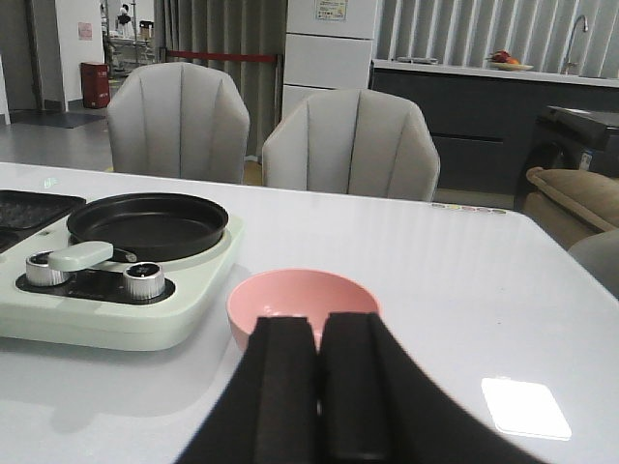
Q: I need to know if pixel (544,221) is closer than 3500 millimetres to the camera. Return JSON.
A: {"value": true}
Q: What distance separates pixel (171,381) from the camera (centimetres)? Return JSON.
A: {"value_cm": 39.3}
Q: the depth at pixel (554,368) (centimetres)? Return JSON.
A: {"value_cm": 45.0}
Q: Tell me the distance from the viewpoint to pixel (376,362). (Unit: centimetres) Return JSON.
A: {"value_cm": 9.5}
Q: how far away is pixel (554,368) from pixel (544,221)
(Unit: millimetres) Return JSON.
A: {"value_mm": 1199}
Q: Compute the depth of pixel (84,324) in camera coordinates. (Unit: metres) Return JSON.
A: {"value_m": 0.378}
